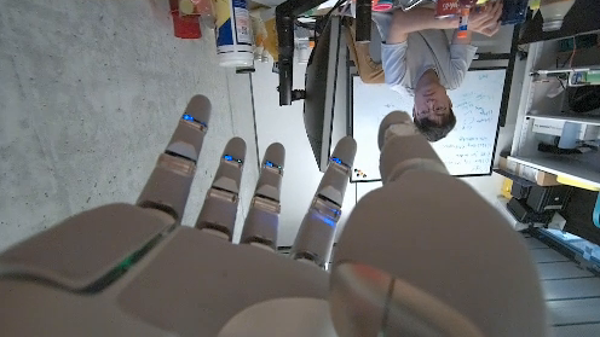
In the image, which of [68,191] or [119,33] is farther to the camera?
[119,33]

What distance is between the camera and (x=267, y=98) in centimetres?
228.6

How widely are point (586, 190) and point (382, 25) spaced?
203.1 cm

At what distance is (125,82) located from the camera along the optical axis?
61.5 cm

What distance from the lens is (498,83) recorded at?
77.76 inches

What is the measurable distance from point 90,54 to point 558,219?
306.9 cm

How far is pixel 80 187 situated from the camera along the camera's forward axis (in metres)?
0.474

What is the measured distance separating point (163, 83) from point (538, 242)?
329.2 cm

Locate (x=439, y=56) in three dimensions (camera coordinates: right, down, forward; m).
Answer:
(0.673, -0.497, 1.294)

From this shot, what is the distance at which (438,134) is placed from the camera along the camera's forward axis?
1.338 m

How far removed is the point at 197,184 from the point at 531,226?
2955 mm

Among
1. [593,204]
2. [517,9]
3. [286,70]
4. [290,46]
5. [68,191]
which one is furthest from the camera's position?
[593,204]

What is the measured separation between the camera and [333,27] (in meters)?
0.681

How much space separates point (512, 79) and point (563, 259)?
1.538 metres

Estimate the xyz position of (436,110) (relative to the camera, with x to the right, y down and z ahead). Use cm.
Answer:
(66.0, -25.7, 128.9)

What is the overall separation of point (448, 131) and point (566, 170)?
120.4 cm

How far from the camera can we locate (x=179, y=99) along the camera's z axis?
2.918 ft

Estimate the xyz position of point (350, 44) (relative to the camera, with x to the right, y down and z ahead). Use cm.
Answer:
(33.8, -76.3, 182.1)

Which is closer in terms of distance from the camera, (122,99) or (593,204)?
(122,99)

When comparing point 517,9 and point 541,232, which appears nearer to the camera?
point 517,9

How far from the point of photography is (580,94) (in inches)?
74.51

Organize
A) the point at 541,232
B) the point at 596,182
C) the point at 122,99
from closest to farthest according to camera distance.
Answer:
the point at 122,99, the point at 596,182, the point at 541,232

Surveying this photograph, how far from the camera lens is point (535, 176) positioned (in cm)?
202.7
